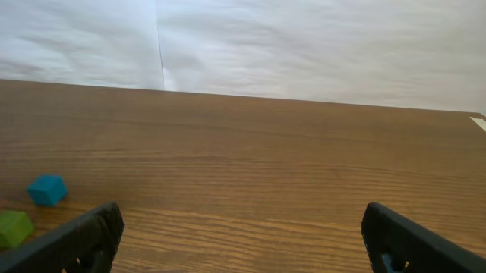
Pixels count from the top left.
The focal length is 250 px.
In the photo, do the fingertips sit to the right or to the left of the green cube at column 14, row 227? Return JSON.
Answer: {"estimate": "right"}
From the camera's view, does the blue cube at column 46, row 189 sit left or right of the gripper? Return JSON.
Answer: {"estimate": "left"}
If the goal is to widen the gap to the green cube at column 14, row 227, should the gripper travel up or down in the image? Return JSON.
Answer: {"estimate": "up"}
